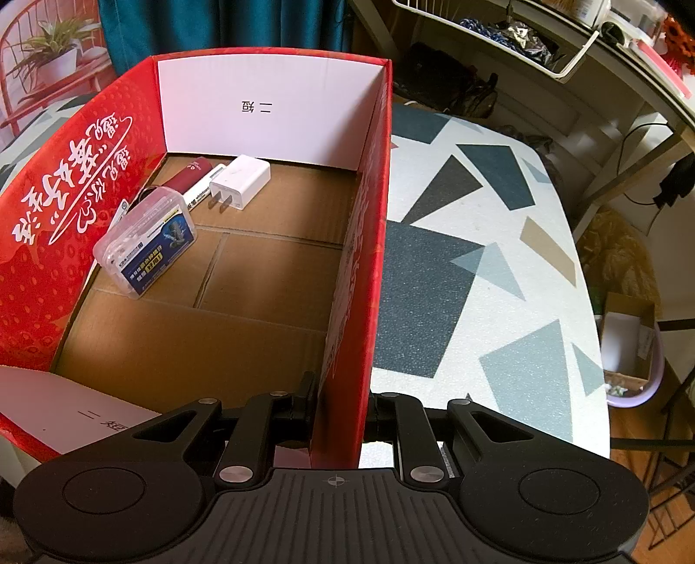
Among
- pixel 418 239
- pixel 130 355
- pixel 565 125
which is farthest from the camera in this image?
pixel 565 125

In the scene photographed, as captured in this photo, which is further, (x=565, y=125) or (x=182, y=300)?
(x=565, y=125)

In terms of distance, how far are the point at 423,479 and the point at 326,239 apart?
220mm

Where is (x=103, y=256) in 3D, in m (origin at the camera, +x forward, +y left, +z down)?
(0.174, 0.149, -0.028)

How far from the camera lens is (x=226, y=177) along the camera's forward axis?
0.252 metres

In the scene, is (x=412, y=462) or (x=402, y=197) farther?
(x=402, y=197)

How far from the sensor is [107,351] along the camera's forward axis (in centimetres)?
19.5

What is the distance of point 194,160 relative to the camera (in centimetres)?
25.5

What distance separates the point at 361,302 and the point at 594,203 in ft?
3.003

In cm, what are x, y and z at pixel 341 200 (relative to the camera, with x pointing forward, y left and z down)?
(27.7, -1.0, -8.7)

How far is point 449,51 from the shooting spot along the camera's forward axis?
2.524 ft

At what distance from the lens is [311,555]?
3.7 cm

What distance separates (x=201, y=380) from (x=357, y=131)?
8.44 inches

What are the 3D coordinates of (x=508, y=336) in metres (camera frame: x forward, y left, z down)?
(0.230, -0.144, 0.030)

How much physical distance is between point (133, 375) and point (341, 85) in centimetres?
26.8

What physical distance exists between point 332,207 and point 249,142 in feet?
0.305

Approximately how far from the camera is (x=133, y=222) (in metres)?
0.189

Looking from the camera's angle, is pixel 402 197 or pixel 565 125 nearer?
pixel 402 197

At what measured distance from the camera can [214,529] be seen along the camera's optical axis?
0.041 metres

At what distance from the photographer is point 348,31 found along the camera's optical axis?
0.515 m

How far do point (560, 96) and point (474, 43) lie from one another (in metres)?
0.335

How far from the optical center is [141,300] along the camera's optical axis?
21.7 centimetres

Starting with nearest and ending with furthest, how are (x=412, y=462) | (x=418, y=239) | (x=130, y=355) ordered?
1. (x=412, y=462)
2. (x=130, y=355)
3. (x=418, y=239)
